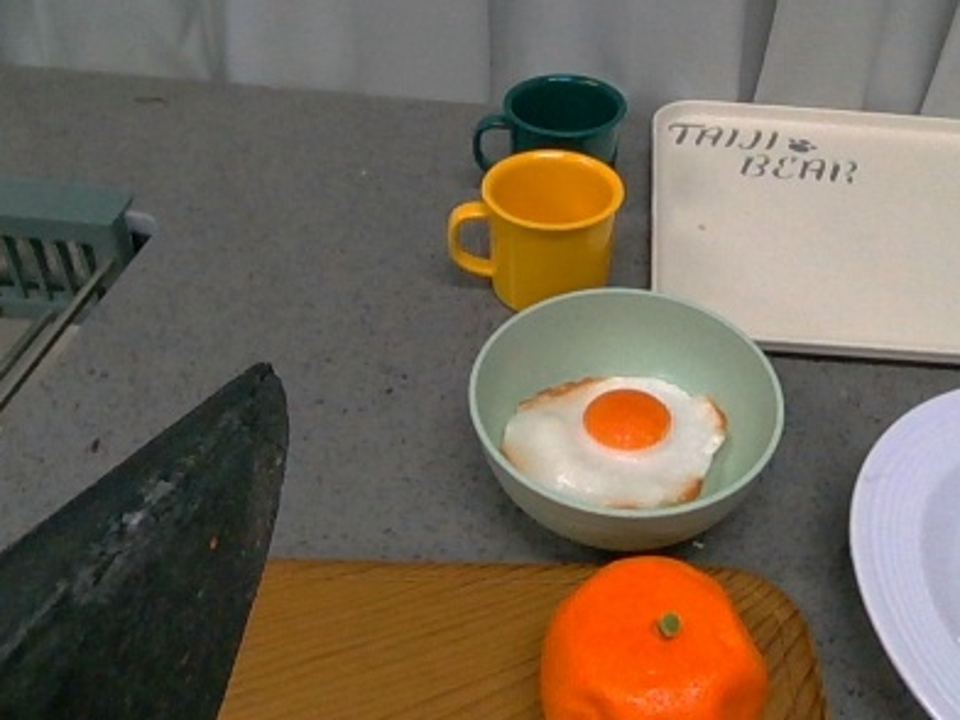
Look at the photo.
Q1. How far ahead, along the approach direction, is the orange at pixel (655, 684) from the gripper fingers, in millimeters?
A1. about 108 mm

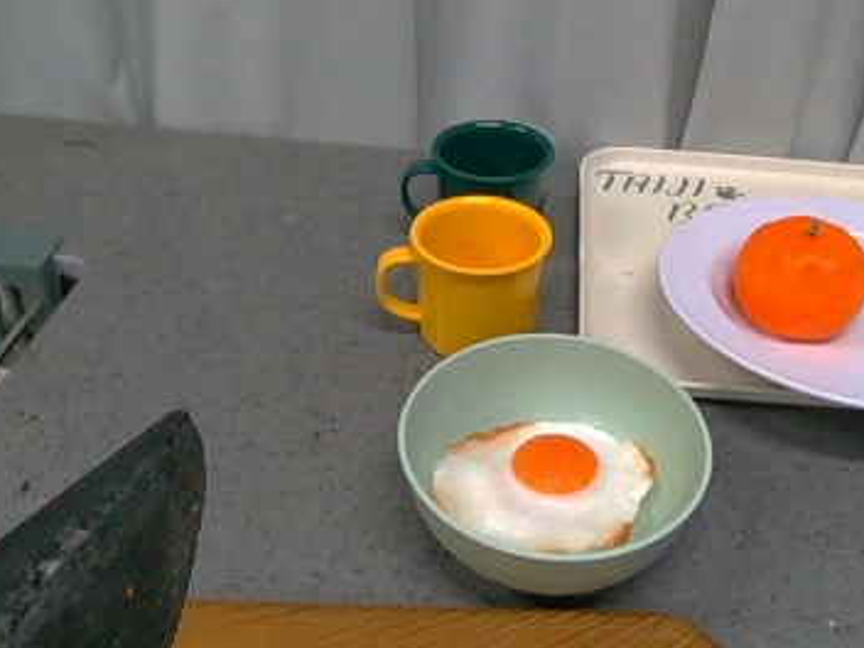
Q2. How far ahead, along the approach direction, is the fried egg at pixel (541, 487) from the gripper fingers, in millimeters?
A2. about 250 mm

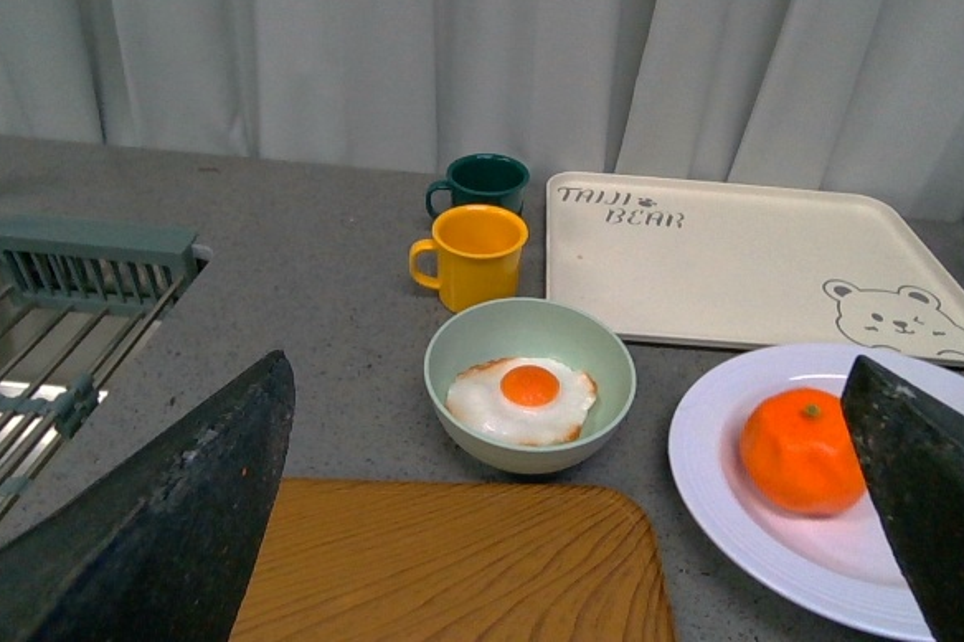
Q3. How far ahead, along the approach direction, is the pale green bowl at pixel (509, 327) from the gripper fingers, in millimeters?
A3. about 307 mm

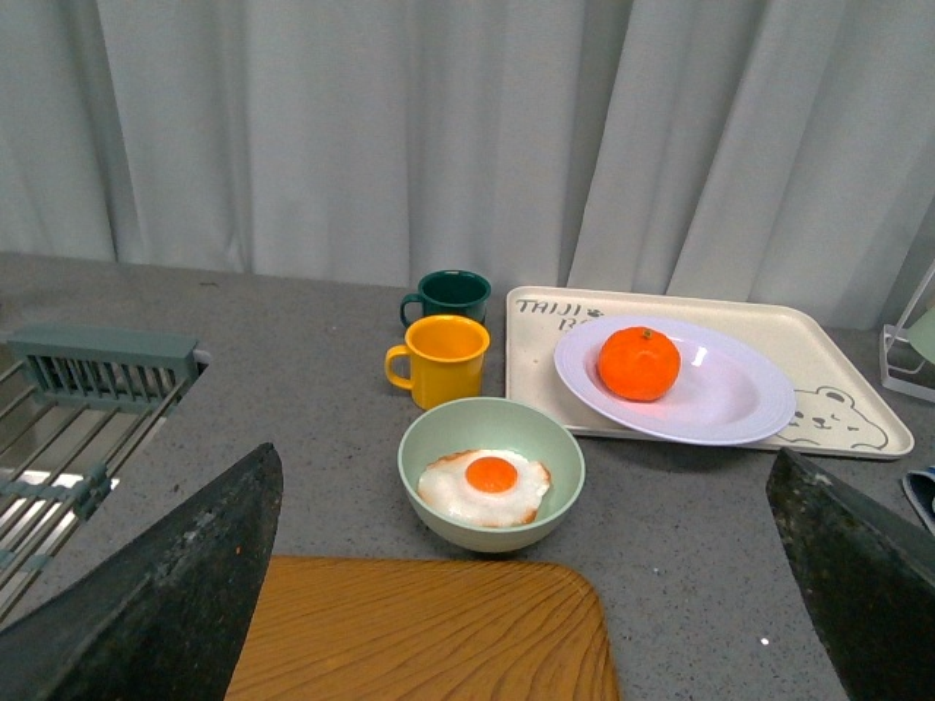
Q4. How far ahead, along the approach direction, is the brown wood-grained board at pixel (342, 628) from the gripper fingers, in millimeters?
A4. about 144 mm

